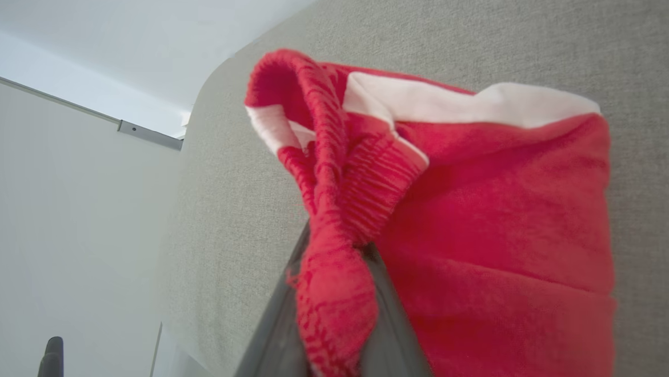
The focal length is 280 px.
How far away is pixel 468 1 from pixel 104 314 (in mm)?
1158

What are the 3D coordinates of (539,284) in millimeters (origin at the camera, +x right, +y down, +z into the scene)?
(89, 41, 114)

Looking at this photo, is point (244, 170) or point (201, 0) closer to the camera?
point (244, 170)

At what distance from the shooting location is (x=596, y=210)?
4.41 inches

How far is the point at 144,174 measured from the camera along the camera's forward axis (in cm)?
99.9

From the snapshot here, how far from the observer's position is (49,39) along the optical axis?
0.783 meters

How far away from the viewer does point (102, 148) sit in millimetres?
931

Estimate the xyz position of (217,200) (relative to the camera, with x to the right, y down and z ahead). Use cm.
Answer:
(-16.3, 1.7, 39.5)

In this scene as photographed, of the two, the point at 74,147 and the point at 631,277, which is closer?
the point at 631,277

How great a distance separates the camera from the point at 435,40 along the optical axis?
204 millimetres

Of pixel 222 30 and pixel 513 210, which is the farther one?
pixel 222 30

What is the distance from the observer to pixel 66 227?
2.675 ft

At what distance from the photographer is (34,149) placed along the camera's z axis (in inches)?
30.69

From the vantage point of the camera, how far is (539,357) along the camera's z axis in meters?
0.103

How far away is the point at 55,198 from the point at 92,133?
0.233 metres

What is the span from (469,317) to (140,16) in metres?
0.842

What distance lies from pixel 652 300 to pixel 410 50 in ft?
0.663
